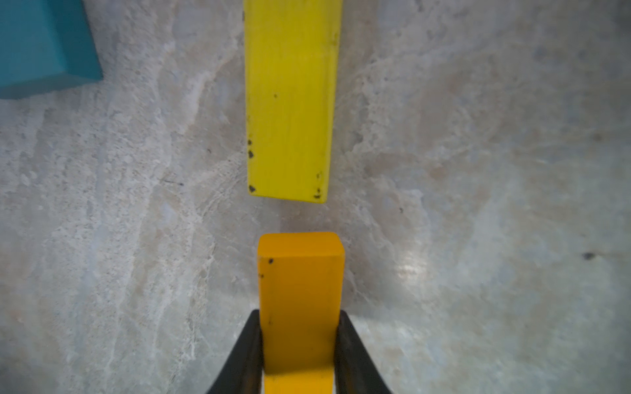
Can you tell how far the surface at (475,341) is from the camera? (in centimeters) Looks like 10cm.
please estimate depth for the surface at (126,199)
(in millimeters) Maybe 110mm.
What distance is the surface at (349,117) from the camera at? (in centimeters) Its depth is about 8cm.
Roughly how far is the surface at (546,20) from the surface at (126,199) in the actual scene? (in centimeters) That's roughly 17cm.
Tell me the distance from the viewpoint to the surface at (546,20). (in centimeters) 7cm from the camera.
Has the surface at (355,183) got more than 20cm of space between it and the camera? No.
